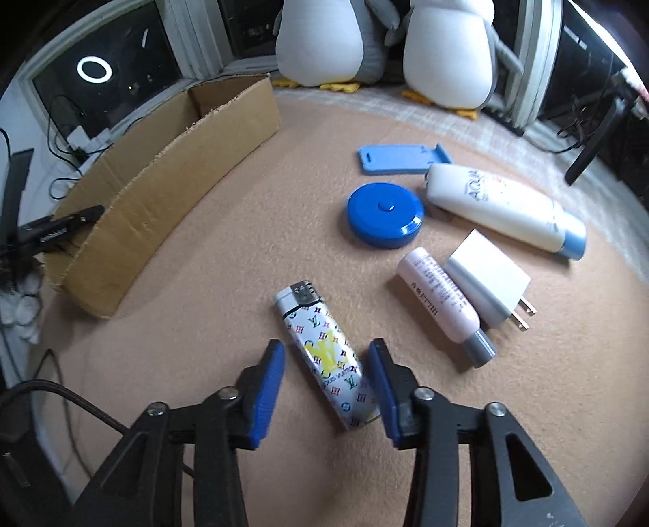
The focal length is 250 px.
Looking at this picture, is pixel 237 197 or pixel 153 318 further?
pixel 237 197

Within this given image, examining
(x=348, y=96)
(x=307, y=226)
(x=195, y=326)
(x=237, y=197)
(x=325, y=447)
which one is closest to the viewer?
(x=325, y=447)

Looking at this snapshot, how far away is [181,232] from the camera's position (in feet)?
0.58

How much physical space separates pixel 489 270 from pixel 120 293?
253mm

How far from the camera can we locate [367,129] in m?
0.22

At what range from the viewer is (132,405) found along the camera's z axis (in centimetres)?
11.7

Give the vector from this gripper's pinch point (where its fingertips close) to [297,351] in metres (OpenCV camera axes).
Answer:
(-0.016, 0.000, -0.001)

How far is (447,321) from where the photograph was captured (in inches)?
4.46

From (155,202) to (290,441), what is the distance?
178 millimetres

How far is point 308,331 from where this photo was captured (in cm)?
11.8

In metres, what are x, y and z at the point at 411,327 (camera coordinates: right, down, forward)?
(0.046, 0.024, 0.128)

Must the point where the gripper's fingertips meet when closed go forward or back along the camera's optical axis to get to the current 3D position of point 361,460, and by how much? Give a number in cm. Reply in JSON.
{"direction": "back", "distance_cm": 2.9}

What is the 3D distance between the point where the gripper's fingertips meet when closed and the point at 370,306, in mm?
33

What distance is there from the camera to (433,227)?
0.15m

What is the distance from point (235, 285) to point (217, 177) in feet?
0.36

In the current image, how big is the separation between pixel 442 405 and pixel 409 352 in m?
0.06

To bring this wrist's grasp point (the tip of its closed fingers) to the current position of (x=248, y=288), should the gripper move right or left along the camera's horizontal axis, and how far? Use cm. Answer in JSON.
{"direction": "left", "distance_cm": 4.9}

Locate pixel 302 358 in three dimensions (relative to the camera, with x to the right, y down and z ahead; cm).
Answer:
(-1.2, 4.0, 12.7)

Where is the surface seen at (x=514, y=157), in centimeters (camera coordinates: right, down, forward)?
(20.8, -13.7, 19.1)

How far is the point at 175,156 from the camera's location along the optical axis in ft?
0.45

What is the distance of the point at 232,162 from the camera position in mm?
195

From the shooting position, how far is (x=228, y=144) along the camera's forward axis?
0.586 ft

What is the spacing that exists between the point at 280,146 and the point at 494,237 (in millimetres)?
203

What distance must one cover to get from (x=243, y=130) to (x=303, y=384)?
0.674 feet

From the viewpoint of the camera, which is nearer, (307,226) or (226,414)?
(226,414)

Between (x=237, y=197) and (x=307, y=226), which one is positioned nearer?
(x=307, y=226)

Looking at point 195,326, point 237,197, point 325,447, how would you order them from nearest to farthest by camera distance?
point 325,447
point 195,326
point 237,197
